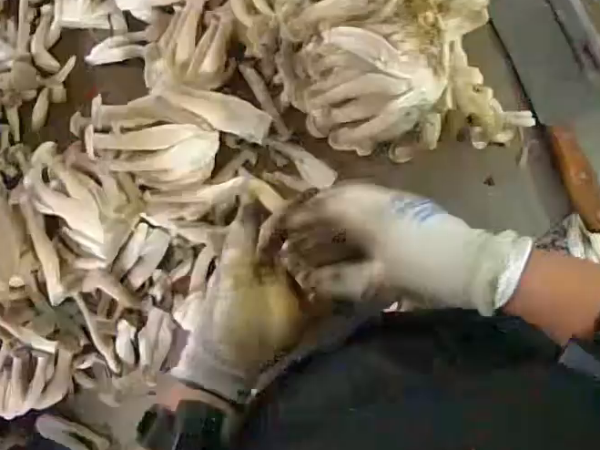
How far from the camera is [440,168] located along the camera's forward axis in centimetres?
54.4

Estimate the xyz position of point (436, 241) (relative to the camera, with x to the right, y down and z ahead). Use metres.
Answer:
(0.087, 0.011, 0.352)

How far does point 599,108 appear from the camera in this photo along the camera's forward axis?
507mm

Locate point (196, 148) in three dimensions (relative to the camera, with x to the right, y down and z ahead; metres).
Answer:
(-0.100, -0.073, 0.529)

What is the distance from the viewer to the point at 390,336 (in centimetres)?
40.2

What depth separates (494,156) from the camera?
0.53 m

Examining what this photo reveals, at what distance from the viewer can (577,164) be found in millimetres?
512

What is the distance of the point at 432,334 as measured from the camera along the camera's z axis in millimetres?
378

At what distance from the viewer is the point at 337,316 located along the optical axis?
43.7cm

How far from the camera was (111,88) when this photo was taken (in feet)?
1.92

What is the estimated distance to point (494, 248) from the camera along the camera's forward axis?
1.161 feet
